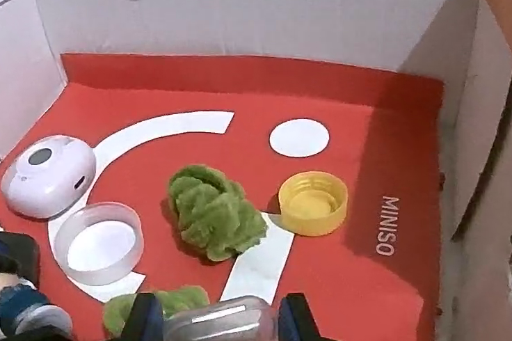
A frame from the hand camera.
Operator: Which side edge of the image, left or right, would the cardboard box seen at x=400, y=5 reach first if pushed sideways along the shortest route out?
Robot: right
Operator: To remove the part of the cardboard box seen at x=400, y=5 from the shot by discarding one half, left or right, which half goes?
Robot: right
